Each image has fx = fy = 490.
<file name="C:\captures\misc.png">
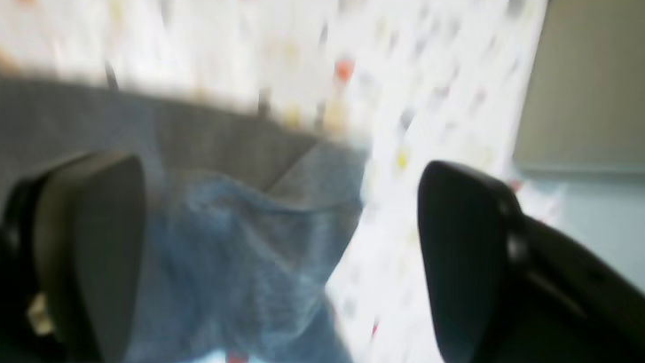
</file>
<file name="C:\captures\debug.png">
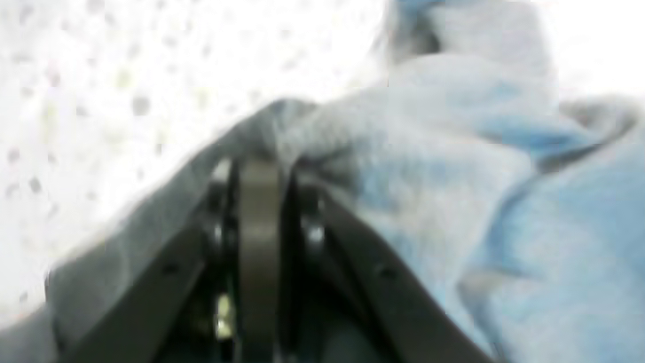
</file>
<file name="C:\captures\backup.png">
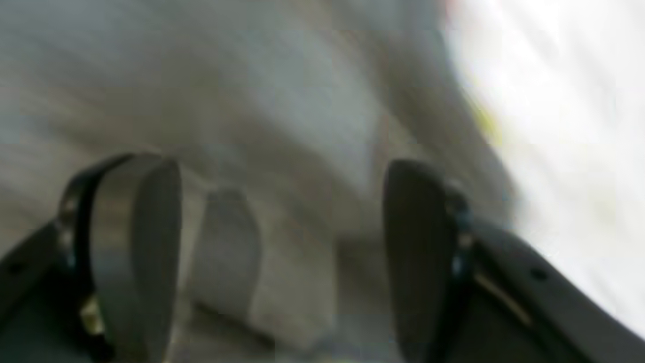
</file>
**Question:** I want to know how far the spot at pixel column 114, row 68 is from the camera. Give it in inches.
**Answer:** 5.8 in

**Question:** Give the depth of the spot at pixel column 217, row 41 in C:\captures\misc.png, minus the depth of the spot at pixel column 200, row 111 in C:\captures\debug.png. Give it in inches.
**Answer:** -2.3 in

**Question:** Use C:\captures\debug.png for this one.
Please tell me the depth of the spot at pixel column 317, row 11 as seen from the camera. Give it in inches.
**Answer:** 13.3 in

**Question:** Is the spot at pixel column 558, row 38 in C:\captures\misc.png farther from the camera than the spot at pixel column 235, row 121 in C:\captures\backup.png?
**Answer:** Yes

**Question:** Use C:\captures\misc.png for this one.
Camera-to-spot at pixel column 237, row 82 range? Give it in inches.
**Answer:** 10.3 in

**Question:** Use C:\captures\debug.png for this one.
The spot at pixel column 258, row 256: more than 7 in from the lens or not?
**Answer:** No

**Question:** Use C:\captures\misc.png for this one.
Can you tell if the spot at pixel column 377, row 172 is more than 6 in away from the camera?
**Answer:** Yes

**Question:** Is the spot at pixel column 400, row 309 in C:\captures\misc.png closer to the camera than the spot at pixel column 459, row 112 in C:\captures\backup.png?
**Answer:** No

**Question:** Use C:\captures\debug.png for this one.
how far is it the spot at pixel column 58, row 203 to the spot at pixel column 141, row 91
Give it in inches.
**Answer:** 3.5 in

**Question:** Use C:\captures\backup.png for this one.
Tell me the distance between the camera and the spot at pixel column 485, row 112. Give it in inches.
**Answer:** 6.2 in

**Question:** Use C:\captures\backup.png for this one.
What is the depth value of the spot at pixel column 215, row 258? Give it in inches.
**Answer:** 5.8 in

